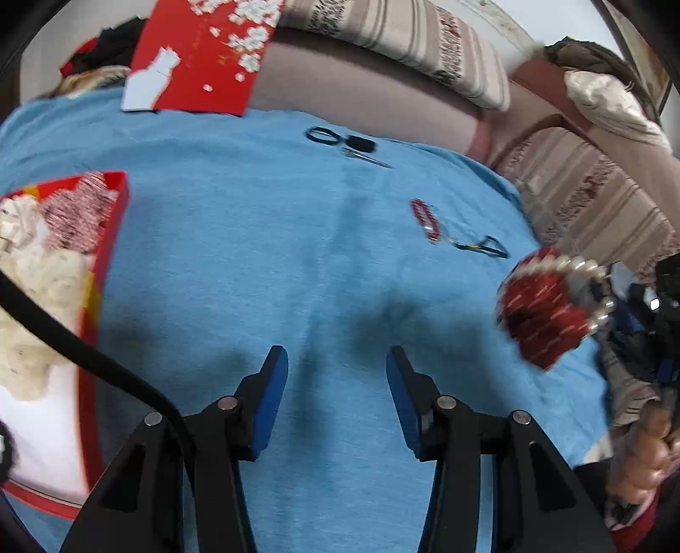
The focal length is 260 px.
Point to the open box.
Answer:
(88, 383)

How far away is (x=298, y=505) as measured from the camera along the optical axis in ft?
0.348

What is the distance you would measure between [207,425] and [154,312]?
0.369 ft

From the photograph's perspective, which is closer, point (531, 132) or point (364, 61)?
point (364, 61)

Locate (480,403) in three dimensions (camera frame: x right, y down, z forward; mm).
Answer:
(124, 103, 187)

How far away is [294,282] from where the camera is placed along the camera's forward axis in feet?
0.635

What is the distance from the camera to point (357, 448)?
0.454 ft

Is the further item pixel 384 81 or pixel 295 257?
pixel 384 81

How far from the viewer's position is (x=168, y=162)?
21.2 centimetres

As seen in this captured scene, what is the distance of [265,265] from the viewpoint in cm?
19.3

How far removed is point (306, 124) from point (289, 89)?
0.339 ft

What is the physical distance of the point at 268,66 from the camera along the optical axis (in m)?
0.345

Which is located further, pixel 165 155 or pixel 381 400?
pixel 165 155

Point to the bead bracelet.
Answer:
(426, 221)

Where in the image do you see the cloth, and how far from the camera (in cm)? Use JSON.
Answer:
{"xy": [255, 255], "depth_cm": 19.4}

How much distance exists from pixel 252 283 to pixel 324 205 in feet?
0.389

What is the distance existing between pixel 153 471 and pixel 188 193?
227mm

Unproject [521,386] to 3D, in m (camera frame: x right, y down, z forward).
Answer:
(0.194, 0.107, 0.212)

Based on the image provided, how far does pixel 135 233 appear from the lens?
0.529 feet

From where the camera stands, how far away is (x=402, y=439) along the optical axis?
0.150m
